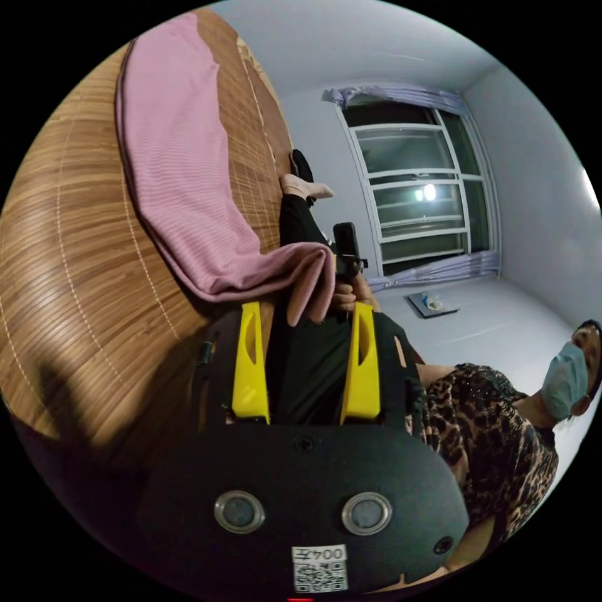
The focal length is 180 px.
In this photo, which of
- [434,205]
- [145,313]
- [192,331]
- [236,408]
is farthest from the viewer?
[434,205]

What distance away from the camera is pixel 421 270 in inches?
78.18

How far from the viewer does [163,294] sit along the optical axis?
0.141 meters

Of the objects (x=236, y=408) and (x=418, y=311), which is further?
(x=418, y=311)

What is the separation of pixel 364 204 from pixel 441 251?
1.351 m

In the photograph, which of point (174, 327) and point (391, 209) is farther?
point (391, 209)

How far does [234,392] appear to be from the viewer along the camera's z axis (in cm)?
6.6

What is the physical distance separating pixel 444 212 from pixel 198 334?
2922 millimetres

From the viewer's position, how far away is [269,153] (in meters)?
0.498

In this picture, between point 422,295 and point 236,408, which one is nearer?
point 236,408

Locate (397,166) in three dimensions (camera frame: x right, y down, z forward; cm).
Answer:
(118.8, -177.5, 162.6)

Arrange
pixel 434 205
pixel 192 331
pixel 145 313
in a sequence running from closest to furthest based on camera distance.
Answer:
pixel 145 313 → pixel 192 331 → pixel 434 205

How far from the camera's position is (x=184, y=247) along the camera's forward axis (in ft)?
0.532

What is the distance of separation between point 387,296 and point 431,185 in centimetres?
168.7

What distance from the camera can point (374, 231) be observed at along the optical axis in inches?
78.49

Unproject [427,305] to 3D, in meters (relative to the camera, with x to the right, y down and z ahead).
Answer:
(1.482, -0.026, 1.802)

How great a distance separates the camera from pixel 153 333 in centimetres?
12.4

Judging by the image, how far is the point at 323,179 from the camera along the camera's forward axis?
1775 millimetres

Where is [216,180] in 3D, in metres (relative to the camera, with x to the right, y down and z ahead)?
(-0.134, -0.194, 0.212)

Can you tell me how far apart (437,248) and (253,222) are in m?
2.712

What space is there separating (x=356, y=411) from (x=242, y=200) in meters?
0.391

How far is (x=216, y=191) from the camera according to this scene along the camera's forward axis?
21.6 centimetres

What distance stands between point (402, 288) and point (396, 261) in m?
0.387
